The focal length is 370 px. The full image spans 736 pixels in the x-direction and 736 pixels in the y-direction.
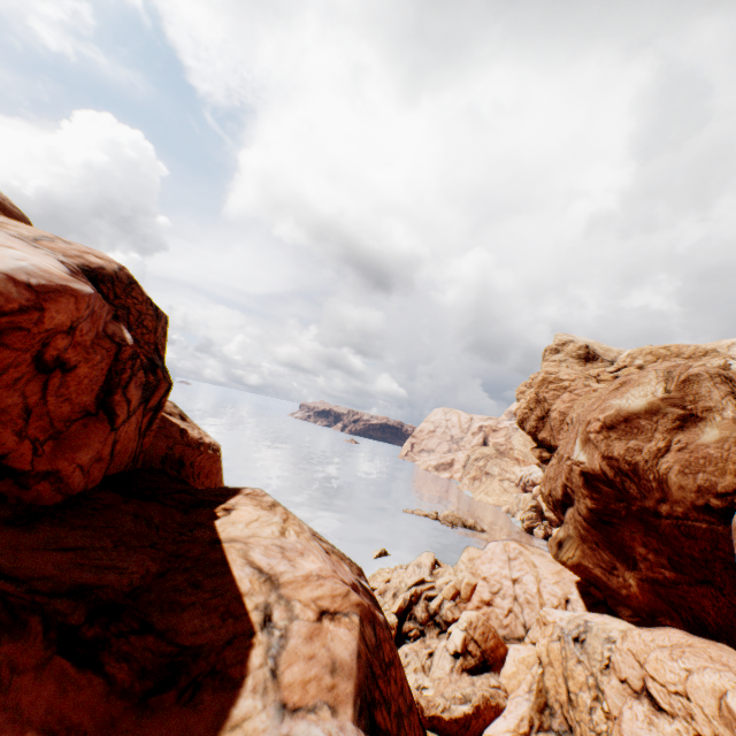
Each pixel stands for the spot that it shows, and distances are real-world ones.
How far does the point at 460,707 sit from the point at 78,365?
29857 millimetres

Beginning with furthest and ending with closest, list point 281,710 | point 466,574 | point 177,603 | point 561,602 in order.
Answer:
point 466,574 → point 561,602 → point 177,603 → point 281,710

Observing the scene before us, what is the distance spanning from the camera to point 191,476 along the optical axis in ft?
67.8

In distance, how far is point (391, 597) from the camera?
36281 mm

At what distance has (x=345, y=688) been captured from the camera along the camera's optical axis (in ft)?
25.2

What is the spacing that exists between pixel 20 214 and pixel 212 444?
19.8 meters

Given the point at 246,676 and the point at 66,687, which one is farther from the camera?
the point at 246,676

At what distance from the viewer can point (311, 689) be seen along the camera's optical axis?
742 centimetres

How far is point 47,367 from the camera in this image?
900 cm

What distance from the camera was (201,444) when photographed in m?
22.2

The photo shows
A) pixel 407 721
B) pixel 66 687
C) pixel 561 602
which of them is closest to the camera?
pixel 66 687

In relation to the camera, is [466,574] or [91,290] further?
[466,574]

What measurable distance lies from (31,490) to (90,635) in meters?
4.33

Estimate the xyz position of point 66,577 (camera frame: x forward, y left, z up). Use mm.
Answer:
(7008, 5749, -3997)

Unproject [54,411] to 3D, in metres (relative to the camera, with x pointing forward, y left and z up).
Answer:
(9.73, 8.29, -1.14)

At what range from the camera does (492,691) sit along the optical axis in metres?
25.1

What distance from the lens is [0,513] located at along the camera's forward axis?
7914 mm

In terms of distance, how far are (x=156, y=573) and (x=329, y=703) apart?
15.5 ft

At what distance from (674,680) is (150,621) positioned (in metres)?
21.8

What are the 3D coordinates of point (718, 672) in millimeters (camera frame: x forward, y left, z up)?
(15445, -14697, -12767)

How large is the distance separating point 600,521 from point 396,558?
3707cm

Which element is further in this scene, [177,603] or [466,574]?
[466,574]

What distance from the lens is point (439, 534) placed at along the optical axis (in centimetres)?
6850
